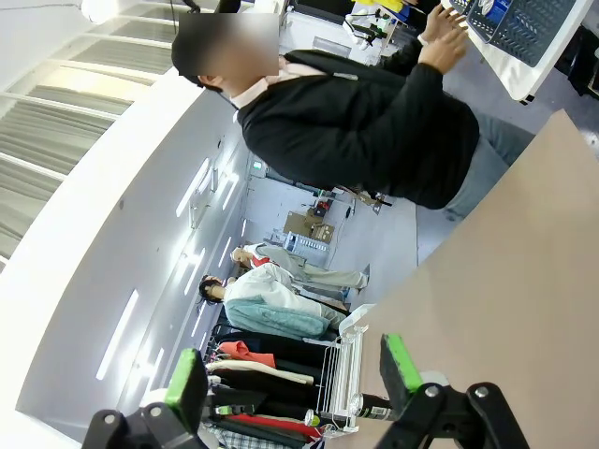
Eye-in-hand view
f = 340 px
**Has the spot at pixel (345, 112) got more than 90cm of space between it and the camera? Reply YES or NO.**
NO

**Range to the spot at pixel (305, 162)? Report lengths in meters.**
0.727m

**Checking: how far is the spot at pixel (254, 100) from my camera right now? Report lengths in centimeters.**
72.7cm

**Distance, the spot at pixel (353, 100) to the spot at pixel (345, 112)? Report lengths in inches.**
1.3in

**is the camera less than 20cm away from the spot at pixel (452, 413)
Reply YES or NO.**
YES

